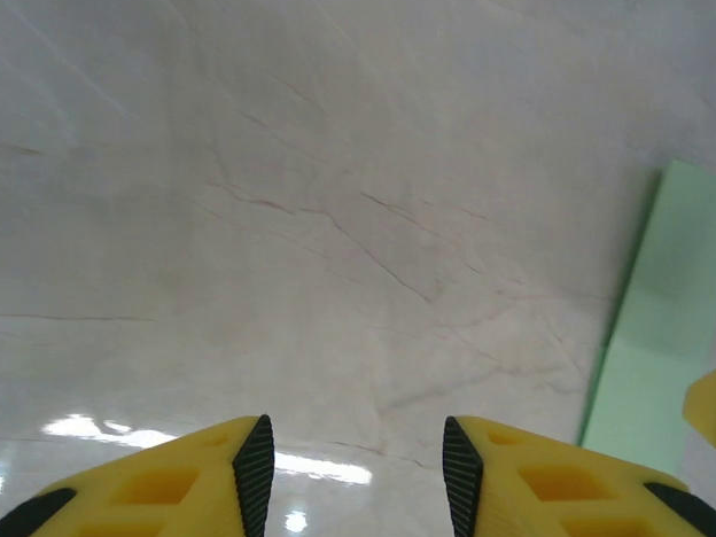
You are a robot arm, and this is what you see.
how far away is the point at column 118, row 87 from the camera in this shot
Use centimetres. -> 13.6 cm
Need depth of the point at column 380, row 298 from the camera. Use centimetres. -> 18.2 cm
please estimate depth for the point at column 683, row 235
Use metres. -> 0.261 m
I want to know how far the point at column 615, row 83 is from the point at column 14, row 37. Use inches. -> 9.8 in
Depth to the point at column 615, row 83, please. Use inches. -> 8.8 in
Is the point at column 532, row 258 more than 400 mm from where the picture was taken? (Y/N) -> N
